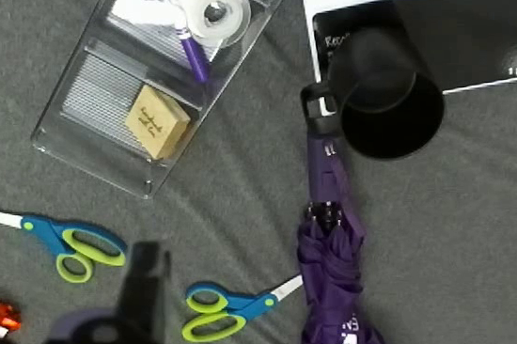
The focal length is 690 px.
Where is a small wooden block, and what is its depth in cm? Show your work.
Pixel: (158, 118)
Opposite edges: (131, 110), (181, 137)
Span in pixels = √((181 - 131)² + (137 - 110)²) = 57 px
Real span ≈ 5.5 cm
Depth = focal length · real span / span in pixels = 690 · 5.5 / 57 = 66.6 cm
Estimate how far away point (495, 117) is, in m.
0.685
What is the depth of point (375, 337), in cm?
80.6
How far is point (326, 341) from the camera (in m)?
0.795
